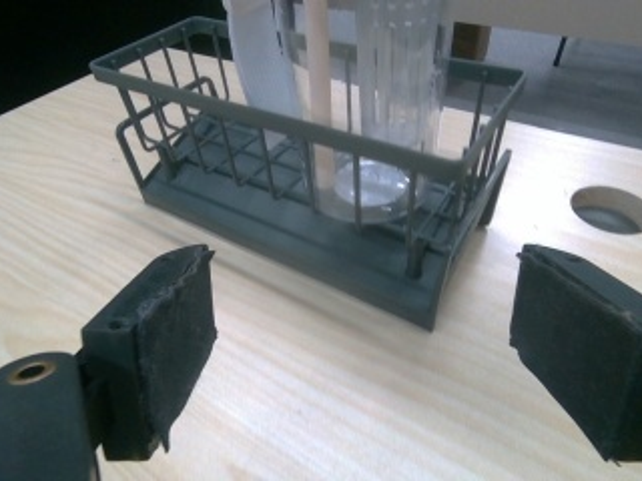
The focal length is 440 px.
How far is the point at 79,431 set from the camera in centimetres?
5.0

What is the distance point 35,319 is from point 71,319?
0.075ft

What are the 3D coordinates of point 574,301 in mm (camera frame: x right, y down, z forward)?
(46, 11, 78)

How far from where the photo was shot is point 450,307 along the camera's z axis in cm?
23.8

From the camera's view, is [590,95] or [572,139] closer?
[572,139]

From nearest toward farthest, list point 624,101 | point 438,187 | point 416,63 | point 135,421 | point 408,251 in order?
point 135,421
point 416,63
point 408,251
point 438,187
point 624,101

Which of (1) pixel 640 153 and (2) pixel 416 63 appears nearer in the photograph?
(2) pixel 416 63

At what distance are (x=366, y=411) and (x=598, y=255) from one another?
0.170 m

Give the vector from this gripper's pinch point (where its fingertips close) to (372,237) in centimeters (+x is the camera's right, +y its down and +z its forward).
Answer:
(2.0, -1.0, 13.7)

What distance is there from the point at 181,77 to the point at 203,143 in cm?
23.2

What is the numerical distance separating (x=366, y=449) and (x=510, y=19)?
150.2 cm

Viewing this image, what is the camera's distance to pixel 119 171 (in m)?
0.361

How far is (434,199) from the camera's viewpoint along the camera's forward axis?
9.69 inches

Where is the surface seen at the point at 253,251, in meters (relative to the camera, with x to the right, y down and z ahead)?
(-0.043, 0.007, 0.281)

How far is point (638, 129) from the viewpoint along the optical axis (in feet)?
4.766

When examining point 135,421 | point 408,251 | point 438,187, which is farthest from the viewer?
point 438,187

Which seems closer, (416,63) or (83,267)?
(416,63)

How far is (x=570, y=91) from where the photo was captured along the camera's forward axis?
1.660m

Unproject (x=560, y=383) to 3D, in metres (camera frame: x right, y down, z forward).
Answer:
(0.046, 0.028, 0.083)

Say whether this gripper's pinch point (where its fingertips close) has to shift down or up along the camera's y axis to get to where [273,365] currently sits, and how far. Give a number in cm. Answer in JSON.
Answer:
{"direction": "down", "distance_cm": 5.5}

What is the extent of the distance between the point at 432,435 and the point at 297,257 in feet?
0.390

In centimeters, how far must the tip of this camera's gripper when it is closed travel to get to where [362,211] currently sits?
10.4

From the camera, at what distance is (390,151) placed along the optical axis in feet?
0.561

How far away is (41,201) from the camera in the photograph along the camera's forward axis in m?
0.339

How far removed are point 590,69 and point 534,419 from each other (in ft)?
6.653

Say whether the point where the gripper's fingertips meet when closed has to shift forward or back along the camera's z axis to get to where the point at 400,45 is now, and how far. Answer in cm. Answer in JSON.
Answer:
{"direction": "forward", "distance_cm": 4.9}

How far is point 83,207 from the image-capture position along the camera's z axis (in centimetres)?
32.9
